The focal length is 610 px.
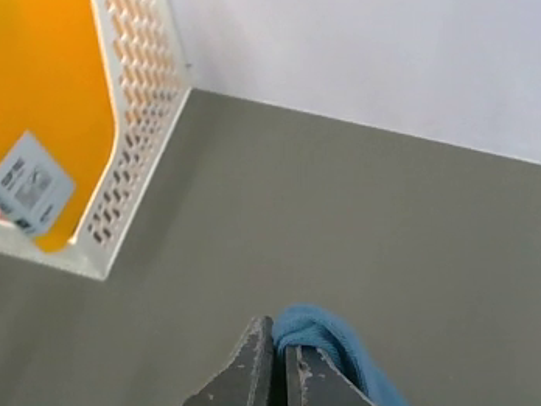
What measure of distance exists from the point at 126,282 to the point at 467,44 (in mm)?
399

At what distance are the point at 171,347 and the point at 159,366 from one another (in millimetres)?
21

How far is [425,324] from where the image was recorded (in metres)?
0.575

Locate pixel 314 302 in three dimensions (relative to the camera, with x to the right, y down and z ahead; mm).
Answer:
(44, 98, 595)

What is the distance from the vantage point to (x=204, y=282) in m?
0.616

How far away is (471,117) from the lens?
624mm

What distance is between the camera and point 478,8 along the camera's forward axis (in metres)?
0.510

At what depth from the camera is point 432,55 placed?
22.50 inches

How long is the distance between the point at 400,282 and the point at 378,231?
60mm

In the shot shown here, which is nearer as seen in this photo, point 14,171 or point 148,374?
point 14,171

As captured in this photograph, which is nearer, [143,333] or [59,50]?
[59,50]

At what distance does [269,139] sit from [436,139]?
0.607 ft

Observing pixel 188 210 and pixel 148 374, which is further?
pixel 188 210

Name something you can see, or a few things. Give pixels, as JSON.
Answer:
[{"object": "dark teal-blue t-shirt", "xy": [322, 330]}]

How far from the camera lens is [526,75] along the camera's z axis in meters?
0.554

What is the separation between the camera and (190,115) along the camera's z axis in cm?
71.7

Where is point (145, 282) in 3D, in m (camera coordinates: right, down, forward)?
(-0.127, 0.081, 0.621)

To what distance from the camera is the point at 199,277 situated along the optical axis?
2.027ft
